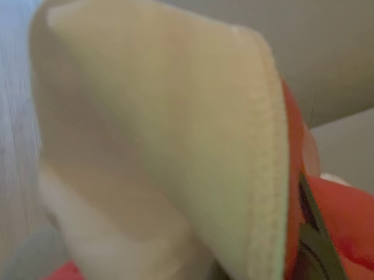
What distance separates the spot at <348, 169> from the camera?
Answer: The spot at <348, 169> sits about 32.6 cm away.
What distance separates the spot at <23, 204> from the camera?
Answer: The spot at <23, 204> sits about 87.1 cm away.
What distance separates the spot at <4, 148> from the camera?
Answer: The spot at <4, 148> sits about 103.3 cm away.
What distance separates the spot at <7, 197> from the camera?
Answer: The spot at <7, 197> sits about 89.4 cm away.
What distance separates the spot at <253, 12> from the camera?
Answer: The spot at <253, 12> sits about 74.8 cm away.
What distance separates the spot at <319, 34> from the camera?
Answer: The spot at <319, 34> sits about 65.0 cm away.
